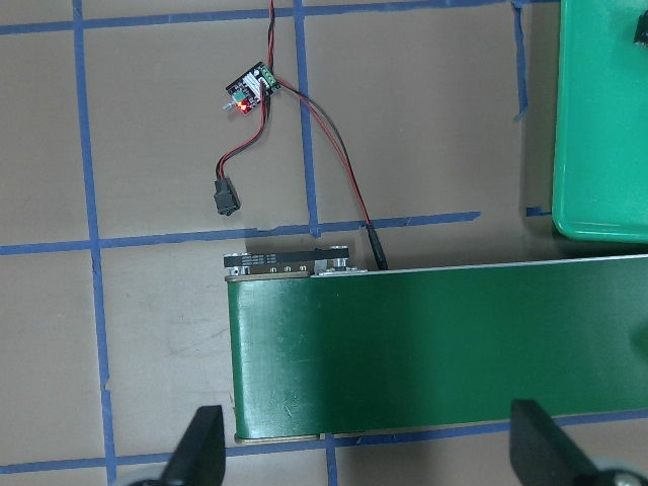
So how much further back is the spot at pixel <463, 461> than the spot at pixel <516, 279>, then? 7.4 cm.
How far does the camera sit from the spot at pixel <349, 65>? 52.0 cm.
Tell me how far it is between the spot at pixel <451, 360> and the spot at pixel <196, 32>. 43.7 cm.
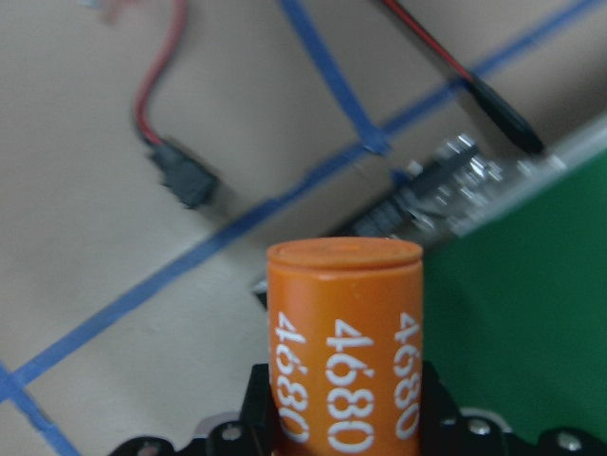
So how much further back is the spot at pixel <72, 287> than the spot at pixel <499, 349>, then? 4.9 cm.
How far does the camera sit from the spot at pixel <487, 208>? 18.0 cm.
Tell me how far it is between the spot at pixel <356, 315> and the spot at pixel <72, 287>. 18.8 cm.
